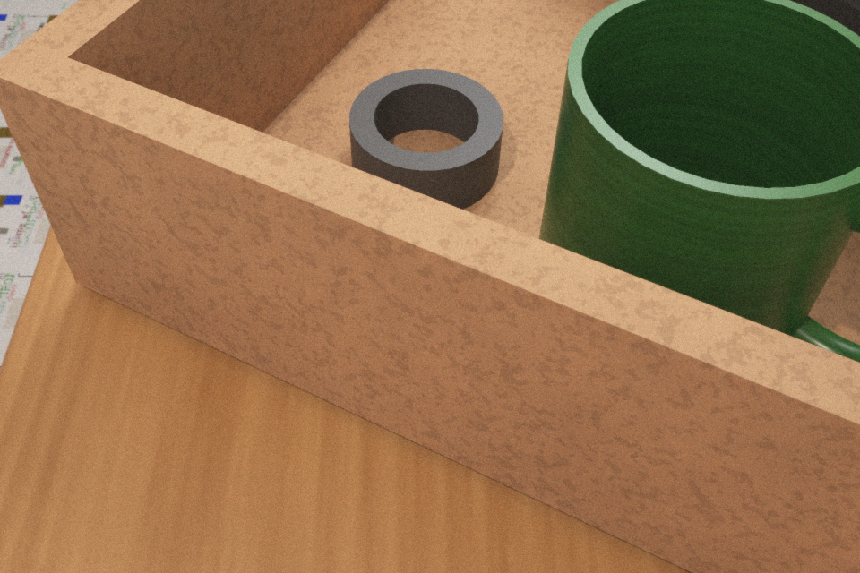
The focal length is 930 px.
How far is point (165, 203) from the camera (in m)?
0.21
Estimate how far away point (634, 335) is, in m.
0.17
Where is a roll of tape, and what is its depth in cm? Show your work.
Location: (434, 111)
Opposite edges: (355, 101), (499, 156)
Size in the image = sqrt((499 - 355)^2 + (156 - 101)^2) = 154 px
Actual size: about 4.8 cm
Distance from the camera = focal length * actual size / size in the image = 930 * 4.8 / 154 = 29.0 cm
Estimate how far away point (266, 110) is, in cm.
30.3
